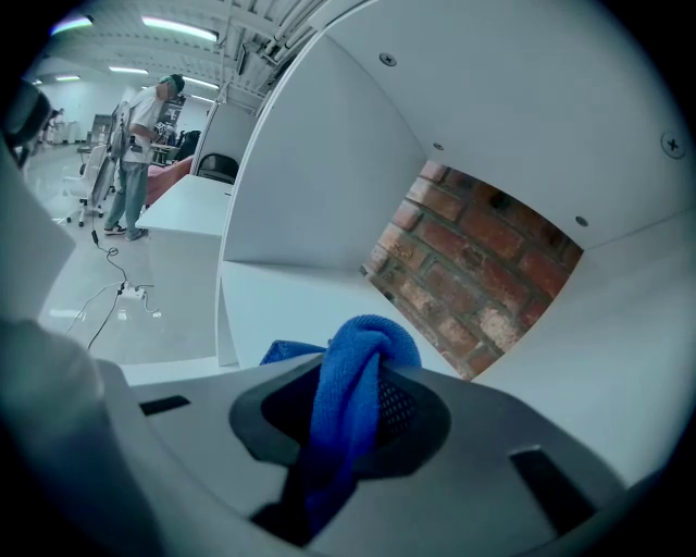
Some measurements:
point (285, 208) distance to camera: 0.153 m
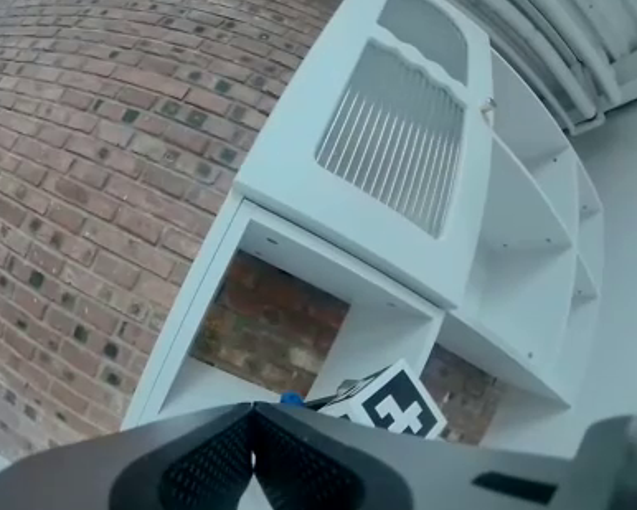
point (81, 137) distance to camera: 0.417 m
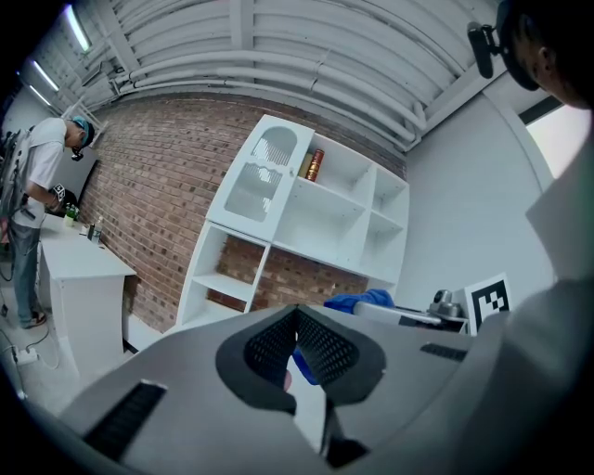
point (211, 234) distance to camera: 0.562 m
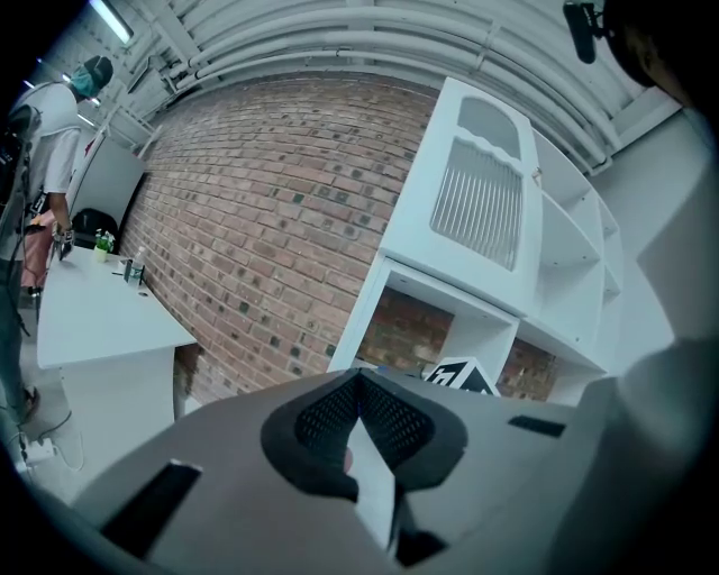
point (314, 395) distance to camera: 0.064 m
